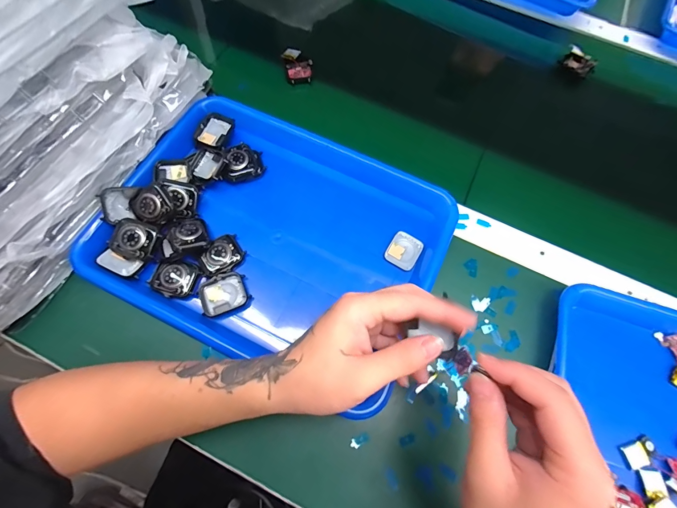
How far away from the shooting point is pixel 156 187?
0.33 meters

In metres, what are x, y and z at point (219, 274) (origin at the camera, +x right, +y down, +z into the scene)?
(-0.121, 0.021, 0.337)

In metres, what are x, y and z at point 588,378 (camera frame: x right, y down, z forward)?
(0.241, 0.121, 0.320)

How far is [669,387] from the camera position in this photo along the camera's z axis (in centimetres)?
32.2

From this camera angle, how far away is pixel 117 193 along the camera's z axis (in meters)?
0.34

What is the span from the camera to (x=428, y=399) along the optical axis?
0.32 m

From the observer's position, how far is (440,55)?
38.23 inches

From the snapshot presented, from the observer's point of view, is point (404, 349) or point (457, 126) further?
point (457, 126)

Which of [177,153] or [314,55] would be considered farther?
[314,55]

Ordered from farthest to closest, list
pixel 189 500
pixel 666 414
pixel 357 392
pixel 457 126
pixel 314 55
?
1. pixel 457 126
2. pixel 314 55
3. pixel 189 500
4. pixel 666 414
5. pixel 357 392

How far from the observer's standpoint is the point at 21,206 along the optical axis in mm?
286

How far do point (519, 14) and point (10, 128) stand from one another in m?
0.71

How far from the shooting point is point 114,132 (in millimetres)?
320

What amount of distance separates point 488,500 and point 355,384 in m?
0.10

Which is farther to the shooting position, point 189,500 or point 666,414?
point 189,500

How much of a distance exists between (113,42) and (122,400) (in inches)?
12.03

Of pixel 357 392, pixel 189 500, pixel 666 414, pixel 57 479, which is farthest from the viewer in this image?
pixel 189 500

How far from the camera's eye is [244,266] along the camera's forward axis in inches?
13.76

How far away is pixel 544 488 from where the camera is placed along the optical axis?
0.17 meters

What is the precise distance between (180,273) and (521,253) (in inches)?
14.40

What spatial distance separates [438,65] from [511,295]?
2.902 feet

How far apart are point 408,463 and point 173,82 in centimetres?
43.9

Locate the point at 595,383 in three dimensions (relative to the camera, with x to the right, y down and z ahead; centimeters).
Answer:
(24.8, 12.5, 32.1)
